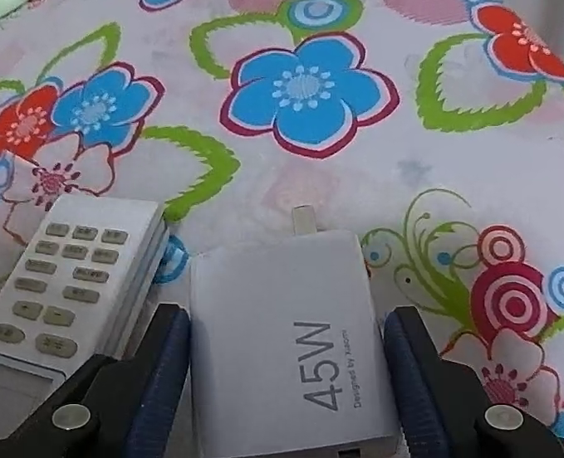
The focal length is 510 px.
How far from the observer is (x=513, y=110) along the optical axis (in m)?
0.199

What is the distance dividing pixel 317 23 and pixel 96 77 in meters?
0.130

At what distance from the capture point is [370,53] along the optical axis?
23.7 cm

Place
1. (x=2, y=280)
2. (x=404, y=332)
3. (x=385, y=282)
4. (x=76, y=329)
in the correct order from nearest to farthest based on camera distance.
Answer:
(x=404, y=332), (x=76, y=329), (x=385, y=282), (x=2, y=280)

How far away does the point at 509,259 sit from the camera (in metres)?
0.164

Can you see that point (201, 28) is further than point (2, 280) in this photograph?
Yes

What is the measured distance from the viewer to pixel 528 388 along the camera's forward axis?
0.139 metres

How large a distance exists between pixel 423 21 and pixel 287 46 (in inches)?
2.88

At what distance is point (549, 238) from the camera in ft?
0.539

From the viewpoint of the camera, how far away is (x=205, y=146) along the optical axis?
222 millimetres

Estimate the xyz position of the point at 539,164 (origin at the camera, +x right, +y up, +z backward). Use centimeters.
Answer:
(10.1, 2.4, -18.1)

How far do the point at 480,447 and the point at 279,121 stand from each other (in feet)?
0.567

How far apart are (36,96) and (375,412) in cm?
27.2

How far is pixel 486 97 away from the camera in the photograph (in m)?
0.206

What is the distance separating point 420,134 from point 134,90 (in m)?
0.152

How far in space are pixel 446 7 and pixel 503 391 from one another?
0.202 metres

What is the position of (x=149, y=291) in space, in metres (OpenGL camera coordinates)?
(-0.049, -0.024, -0.185)

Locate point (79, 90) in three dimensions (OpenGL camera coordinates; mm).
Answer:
(-117, 79, -271)

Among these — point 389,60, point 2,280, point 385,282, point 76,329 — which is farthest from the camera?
point 389,60

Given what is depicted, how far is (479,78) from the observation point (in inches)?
8.42

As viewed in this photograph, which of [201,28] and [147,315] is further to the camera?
[201,28]

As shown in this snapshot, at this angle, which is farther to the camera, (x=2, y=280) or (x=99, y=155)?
(x=99, y=155)

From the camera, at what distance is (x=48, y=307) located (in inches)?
5.76
